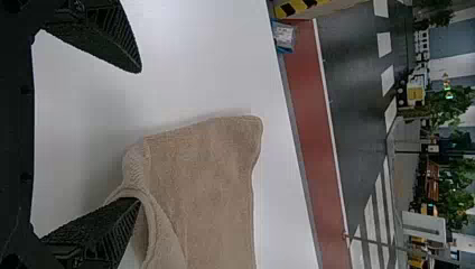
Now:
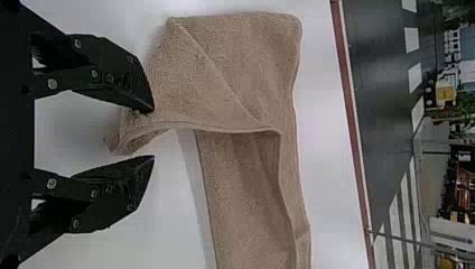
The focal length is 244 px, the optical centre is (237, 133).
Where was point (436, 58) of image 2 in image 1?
[407, 58]
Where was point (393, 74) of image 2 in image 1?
[367, 77]
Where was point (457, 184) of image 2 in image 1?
[427, 176]
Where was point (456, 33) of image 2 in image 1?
[425, 33]
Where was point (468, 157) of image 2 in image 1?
[437, 150]
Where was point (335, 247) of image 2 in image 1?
out of view
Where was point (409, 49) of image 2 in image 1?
[381, 54]
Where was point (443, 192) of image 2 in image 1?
[414, 184]
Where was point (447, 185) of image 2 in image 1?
[418, 178]
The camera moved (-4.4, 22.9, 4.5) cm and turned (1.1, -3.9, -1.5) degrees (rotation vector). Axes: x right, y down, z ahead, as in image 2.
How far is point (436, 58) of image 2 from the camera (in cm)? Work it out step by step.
Same point in image 1: (407, 58)
Lens distortion: small
With the camera's turn undone = (407, 58) rotated by (-1.1, 3.9, 1.5) degrees = (434, 64)
Shift in y = 64 − 58 = 6 px, too small to triangulate
Depth ≈ 936.0 cm
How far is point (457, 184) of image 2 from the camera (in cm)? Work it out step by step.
Same point in image 1: (427, 176)
Lens distortion: small
With the camera's turn undone = (427, 176) rotated by (-1.1, 3.9, 1.5) degrees = (455, 189)
Shift in y = 189 − 184 = 5 px, too small to triangulate
Depth ≈ 948.4 cm
